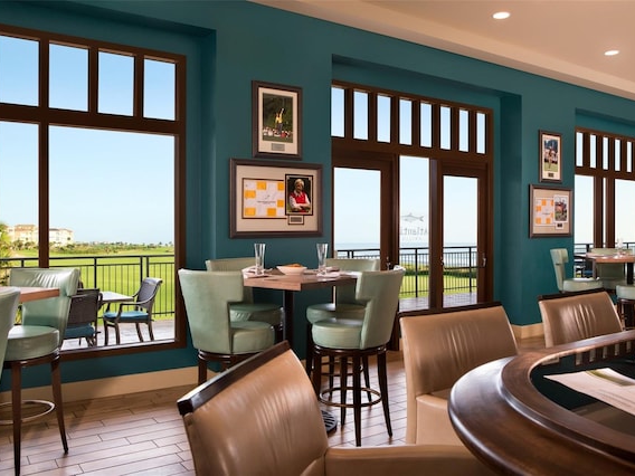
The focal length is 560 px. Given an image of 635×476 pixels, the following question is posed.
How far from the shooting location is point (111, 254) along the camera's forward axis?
22.2 ft

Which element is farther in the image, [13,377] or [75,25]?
[75,25]

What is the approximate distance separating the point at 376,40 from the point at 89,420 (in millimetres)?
4036

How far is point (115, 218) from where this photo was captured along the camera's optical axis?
20.4 ft

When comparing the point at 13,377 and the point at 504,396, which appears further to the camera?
the point at 13,377

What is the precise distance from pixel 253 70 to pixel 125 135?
2.11 meters

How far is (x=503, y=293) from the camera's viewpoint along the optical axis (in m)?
6.84

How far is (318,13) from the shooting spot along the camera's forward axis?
477 cm

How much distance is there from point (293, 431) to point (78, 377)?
11.4ft

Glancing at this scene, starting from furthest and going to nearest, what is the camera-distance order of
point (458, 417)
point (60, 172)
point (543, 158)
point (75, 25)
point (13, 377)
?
point (543, 158)
point (60, 172)
point (75, 25)
point (13, 377)
point (458, 417)

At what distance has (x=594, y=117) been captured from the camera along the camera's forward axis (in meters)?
7.97

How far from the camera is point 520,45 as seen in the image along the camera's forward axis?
6113mm

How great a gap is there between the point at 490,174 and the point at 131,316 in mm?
4399

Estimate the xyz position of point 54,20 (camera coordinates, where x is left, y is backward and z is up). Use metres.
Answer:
(1.90, -4.05, 1.57)

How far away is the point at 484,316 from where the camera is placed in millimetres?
2167

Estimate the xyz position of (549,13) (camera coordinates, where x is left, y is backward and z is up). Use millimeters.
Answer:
(-2174, -5176, 2101)

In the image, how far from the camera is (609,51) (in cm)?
629

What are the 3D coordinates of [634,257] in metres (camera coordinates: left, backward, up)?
(-3.61, -6.28, -0.22)

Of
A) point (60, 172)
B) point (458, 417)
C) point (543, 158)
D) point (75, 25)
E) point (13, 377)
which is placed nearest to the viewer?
point (458, 417)

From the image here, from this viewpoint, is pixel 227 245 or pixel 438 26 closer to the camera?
pixel 227 245

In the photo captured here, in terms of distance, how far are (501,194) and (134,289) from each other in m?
4.64

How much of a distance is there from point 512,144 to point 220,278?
15.5ft

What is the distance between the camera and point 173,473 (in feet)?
9.47
